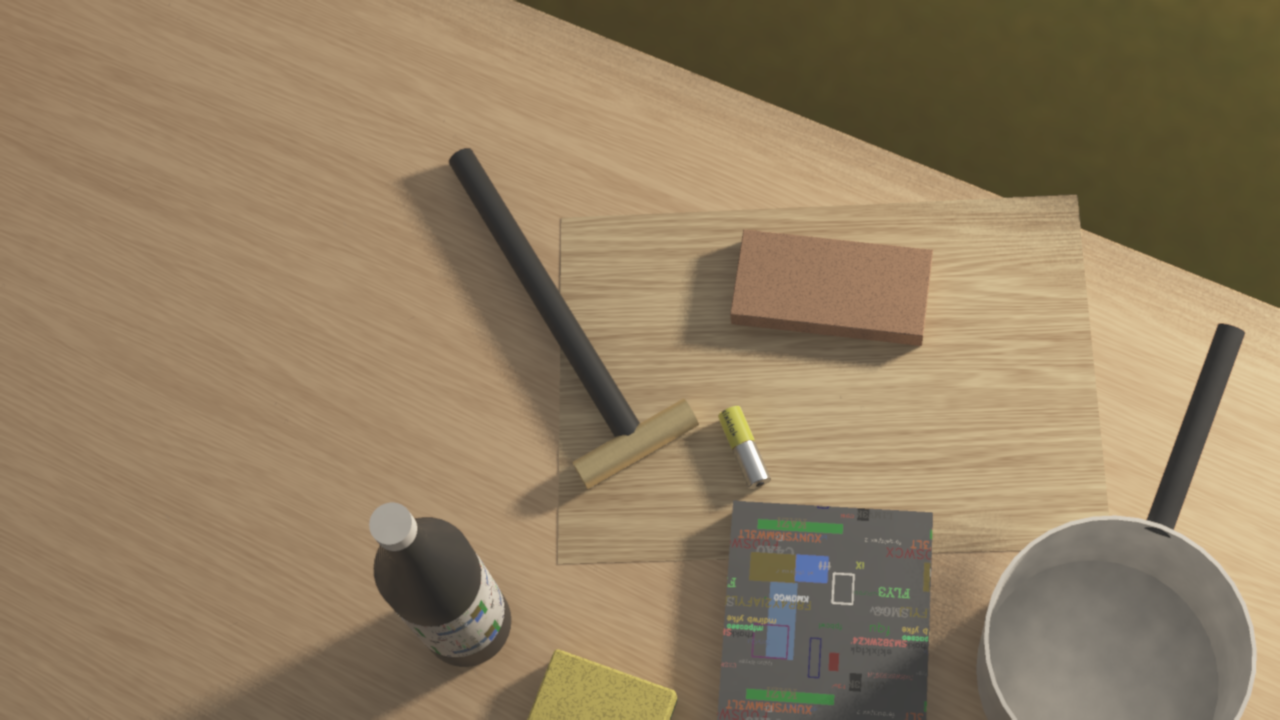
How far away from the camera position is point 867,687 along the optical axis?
149.8 centimetres

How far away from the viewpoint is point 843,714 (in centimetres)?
149.2

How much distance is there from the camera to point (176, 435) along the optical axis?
1.655m

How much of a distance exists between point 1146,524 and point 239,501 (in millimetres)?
762

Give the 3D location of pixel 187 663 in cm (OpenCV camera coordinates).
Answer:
(-38.2, 25.6, 158.0)

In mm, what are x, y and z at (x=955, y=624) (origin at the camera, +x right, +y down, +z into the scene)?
(259, 217, 1534)

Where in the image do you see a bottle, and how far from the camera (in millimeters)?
(438, 586), 1367 millimeters

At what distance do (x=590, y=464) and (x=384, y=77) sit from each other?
0.448m

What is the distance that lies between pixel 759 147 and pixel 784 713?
1.708 feet

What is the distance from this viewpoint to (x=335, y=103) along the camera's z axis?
1.762 m

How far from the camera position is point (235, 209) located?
1.731m

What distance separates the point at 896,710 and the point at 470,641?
0.343 metres

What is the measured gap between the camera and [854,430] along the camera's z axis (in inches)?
62.99

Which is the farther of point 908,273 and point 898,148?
point 898,148

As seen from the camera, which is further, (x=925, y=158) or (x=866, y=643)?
(x=925, y=158)

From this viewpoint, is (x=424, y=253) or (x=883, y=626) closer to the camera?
(x=883, y=626)

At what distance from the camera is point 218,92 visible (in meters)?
1.777

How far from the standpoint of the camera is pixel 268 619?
1587 mm

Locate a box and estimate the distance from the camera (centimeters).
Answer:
[832, 287], 162.3 centimeters
